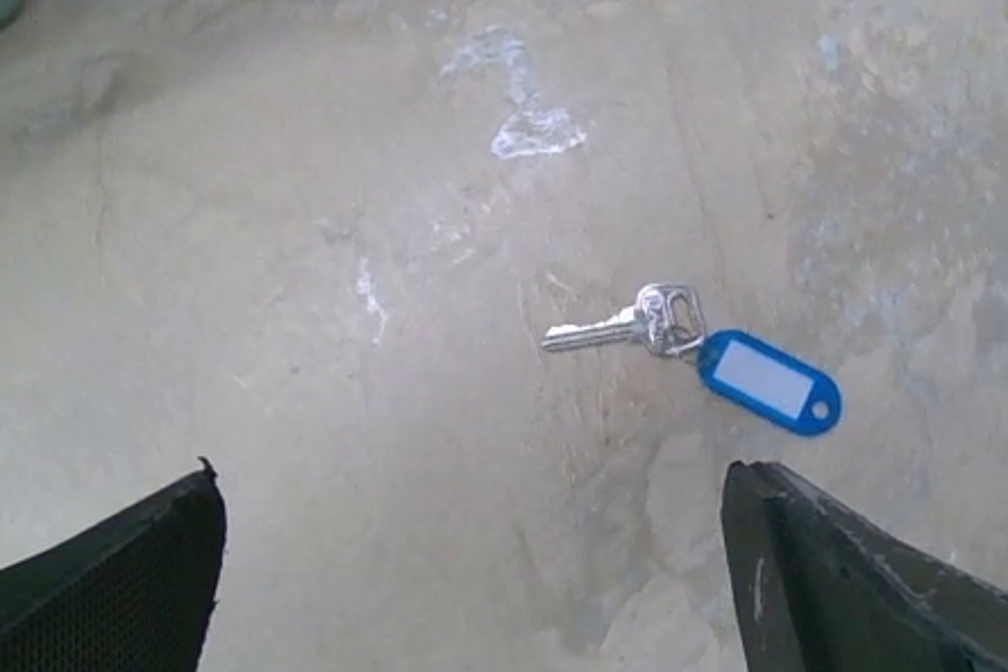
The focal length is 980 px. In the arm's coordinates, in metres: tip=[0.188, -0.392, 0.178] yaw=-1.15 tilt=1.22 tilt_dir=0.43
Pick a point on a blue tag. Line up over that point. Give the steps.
Blue tag: at (754, 373)
Spot straight below the gripper: (519, 591)
Gap right in the picture ≈ 0.076 m
Gap up in the picture ≈ 0.068 m
Picture right, in the arm's axes = (cos(yaw), sin(yaw)) = (cos(-1.15), sin(-1.15)) = (0.408, -0.913)
Picture up, in the arm's axes = (-sin(yaw), cos(yaw)) = (0.913, 0.408)
Move = gap right × picture right + gap up × picture up = 0.076 × (0.408, -0.913) + 0.068 × (0.913, 0.408) = (0.093, -0.042) m
Target = tip + move = (0.188, -0.392) + (0.093, -0.042) = (0.281, -0.434) m
Distance to move = √(0.093² + (-0.042)²) = 0.102 m
Lined up before the move (within 0.02 m)? 0.102 ≥ 0.02, so no
